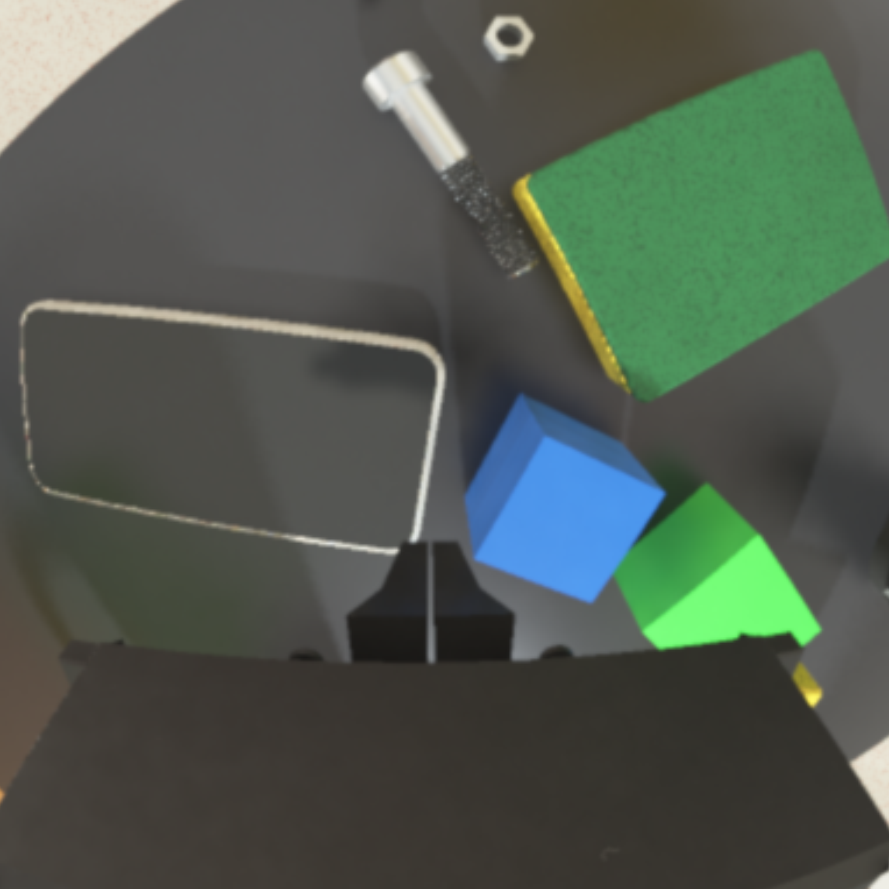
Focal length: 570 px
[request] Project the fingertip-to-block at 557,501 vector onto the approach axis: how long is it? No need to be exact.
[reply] 4 cm
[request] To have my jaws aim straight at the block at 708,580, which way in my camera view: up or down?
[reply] down
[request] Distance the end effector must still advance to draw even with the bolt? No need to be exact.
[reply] 6 cm
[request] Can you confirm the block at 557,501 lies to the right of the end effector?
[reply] yes
